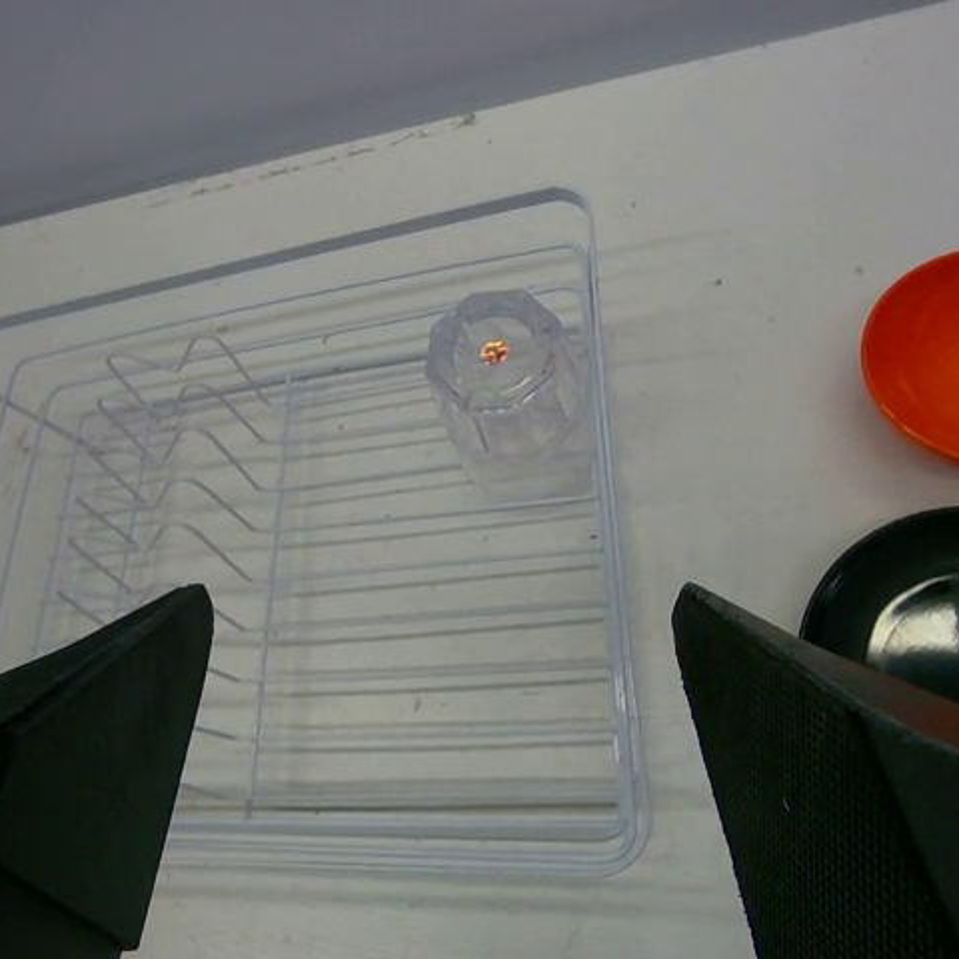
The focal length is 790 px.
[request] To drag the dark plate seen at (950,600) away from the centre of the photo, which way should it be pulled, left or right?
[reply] Right
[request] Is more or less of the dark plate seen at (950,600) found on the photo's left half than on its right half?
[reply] Less
